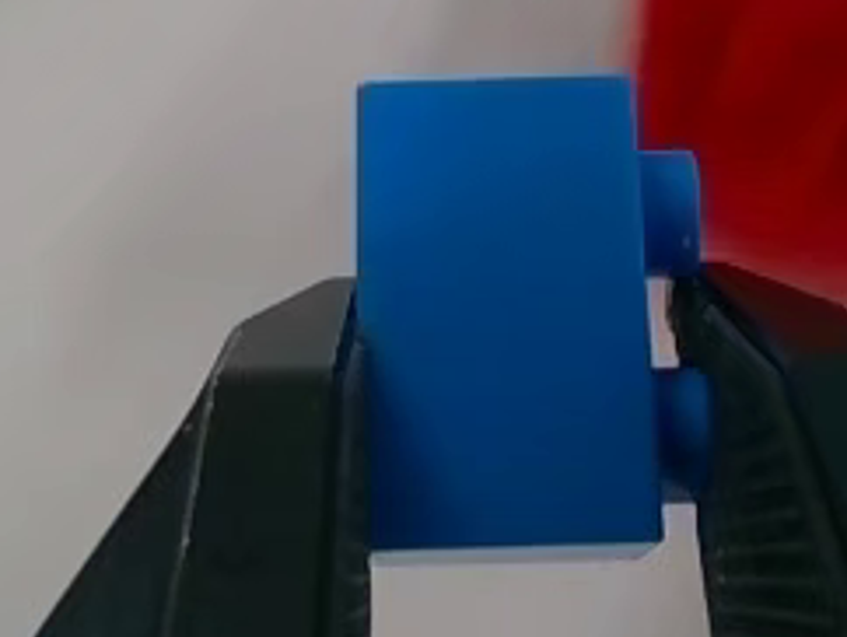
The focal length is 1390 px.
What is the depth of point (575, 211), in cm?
9.2
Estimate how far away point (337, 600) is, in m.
0.07
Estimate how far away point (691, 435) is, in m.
0.09
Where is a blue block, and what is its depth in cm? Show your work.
Location: (498, 313)
Opposite edges: (523, 77), (534, 553)
Span in pixels = √((534 − 523)² + (553 − 77)²) = 476 px
Real span ≈ 3.1 cm
Distance = focal length × real span ÷ span in pixels = 1390 × 3.1 ÷ 476 = 9.1 cm
